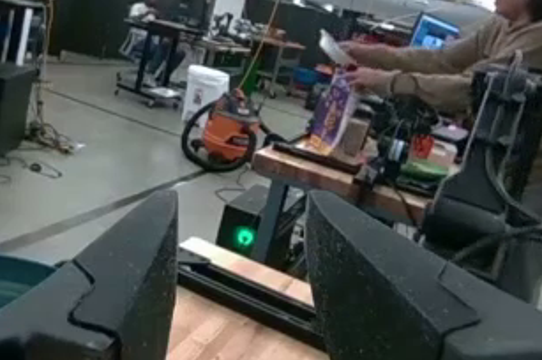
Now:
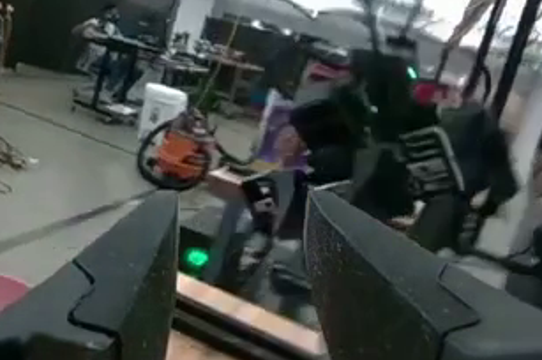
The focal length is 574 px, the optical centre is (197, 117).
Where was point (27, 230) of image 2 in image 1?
[77, 213]
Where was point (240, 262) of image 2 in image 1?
[290, 240]
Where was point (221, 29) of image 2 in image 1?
[262, 8]
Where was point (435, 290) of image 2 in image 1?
on the gripper
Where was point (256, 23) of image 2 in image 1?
[298, 1]
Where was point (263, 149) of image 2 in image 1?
[313, 125]
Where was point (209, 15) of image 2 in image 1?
out of view
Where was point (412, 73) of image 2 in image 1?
moved
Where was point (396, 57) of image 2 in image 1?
moved
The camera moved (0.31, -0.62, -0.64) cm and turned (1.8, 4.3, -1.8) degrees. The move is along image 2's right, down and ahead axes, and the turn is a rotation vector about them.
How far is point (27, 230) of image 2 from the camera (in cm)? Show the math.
Match in image 1: (77, 213)
Lens distortion: small
Without the rotation = (77, 213) rotated by (-1.8, -4.3, 1.8) degrees = (27, 229)
Shift in y = 229 − 230 = -1 px, too small to triangulate
Depth ≈ 316.0 cm
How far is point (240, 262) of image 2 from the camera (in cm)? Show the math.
Match in image 1: (290, 240)
Lens distortion: small
Without the rotation = (290, 240) rotated by (-1.8, -4.3, 1.8) degrees = (243, 260)
Shift in x = 243 − 240 = 3 px, too small to triangulate
Depth ≈ 220.5 cm
